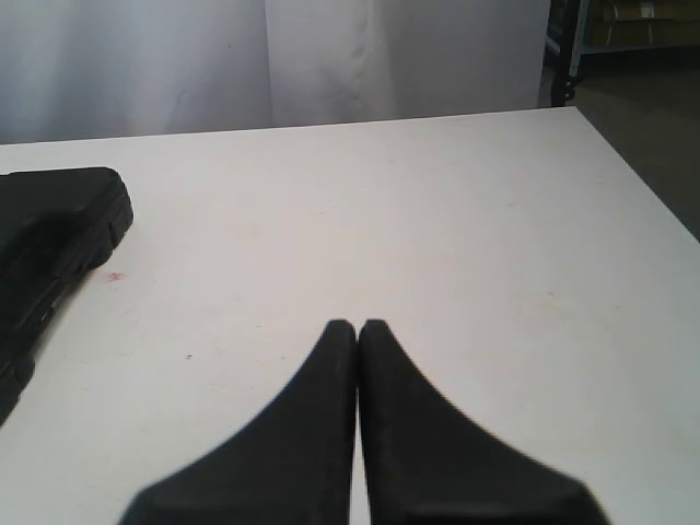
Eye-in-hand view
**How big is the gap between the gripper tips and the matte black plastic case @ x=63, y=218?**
39.1 cm

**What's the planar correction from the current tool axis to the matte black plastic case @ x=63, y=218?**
22.5 cm to the left; 6.1 cm down

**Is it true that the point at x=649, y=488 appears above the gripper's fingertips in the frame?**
no

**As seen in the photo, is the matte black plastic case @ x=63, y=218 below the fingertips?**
no

